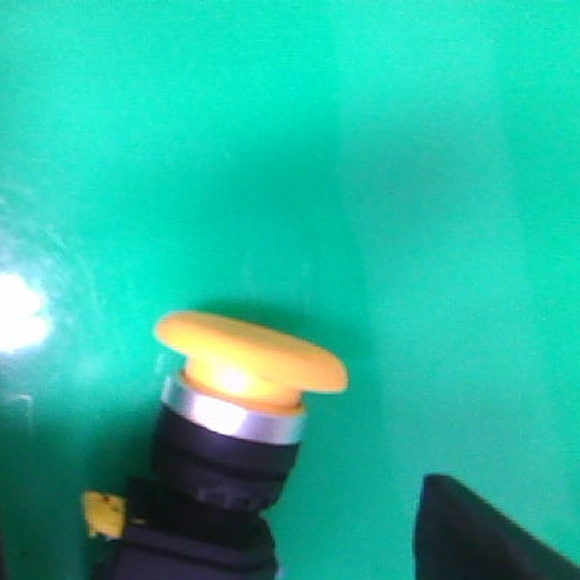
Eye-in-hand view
Q: length the yellow-orange cap @ (261, 368) please
(A) 59 mm (B) 31 mm (C) 114 mm (D) 219 mm
A: (B)
Q: What is the distance between the camera and the yellow-orange cap @ (261, 368)?
(A) 20 mm (B) 65 mm (C) 36 mm (D) 116 mm
A: (D)
